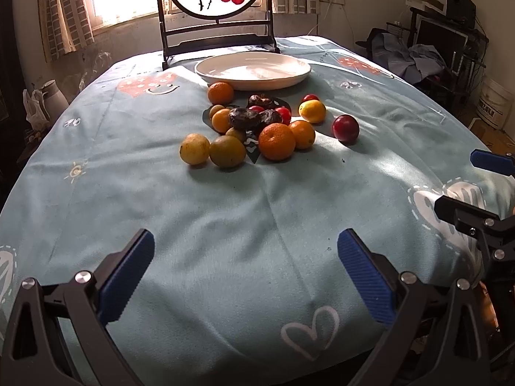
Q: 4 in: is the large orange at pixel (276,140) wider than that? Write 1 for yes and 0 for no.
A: 0
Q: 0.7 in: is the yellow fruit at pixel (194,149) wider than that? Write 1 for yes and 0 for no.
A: 1
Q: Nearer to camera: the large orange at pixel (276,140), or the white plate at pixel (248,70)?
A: large orange
